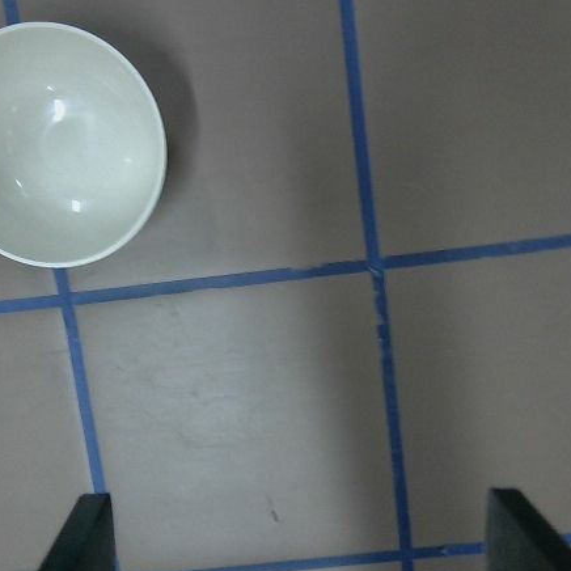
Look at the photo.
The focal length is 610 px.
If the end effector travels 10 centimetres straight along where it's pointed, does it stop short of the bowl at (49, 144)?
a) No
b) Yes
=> b) Yes
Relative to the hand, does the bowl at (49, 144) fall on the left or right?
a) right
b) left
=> b) left
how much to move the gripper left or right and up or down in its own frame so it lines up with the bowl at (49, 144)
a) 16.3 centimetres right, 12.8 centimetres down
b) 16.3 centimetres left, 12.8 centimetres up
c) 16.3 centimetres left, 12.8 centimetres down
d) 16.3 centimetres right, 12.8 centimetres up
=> b) 16.3 centimetres left, 12.8 centimetres up
